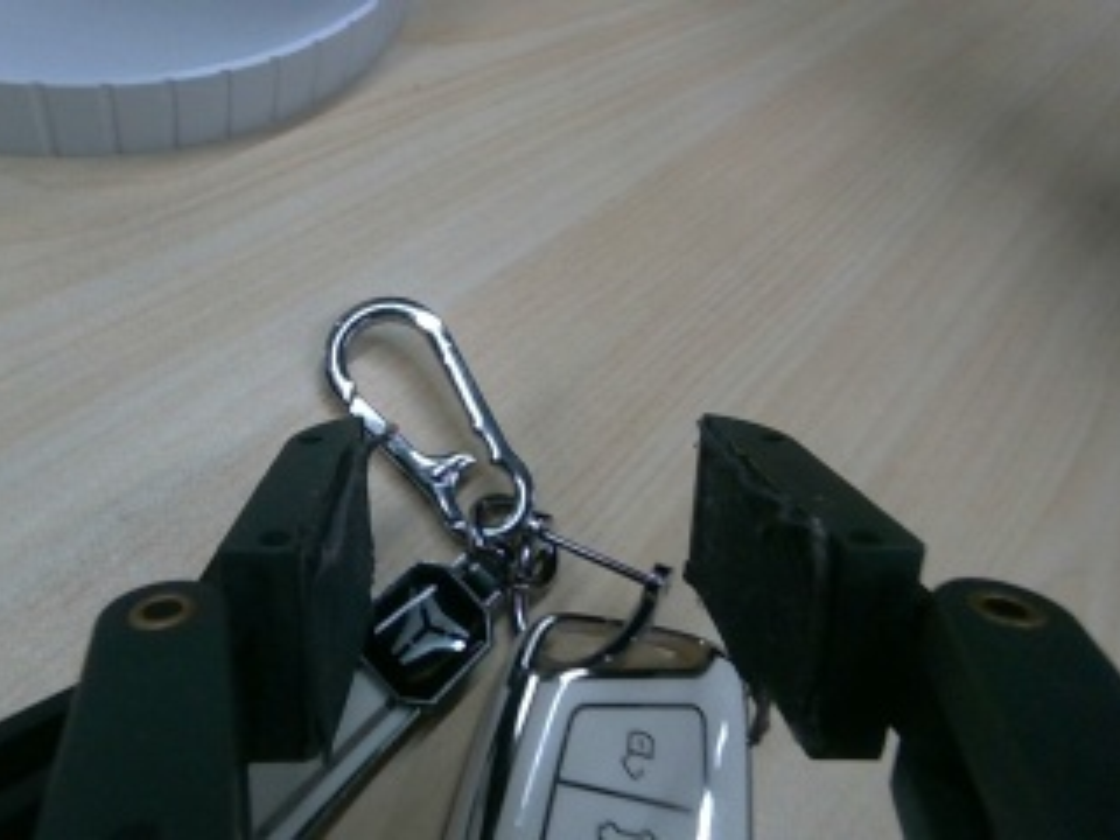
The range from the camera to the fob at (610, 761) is four inches.
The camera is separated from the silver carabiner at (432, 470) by five inches.
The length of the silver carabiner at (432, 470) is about two inches.
